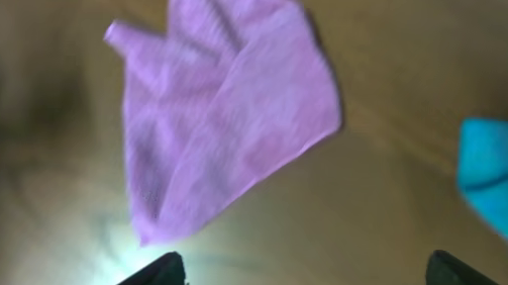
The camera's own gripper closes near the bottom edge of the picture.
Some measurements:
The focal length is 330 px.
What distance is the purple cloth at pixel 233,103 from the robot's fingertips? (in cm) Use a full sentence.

The gap from the gripper tips to the purple cloth at pixel 233,103 is around 29.3cm.

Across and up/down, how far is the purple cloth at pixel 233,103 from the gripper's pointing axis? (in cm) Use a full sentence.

In the tool frame, pointing the fingers straight at the purple cloth at pixel 233,103 calls for a shift of 7.6cm to the left and 2.6cm down.

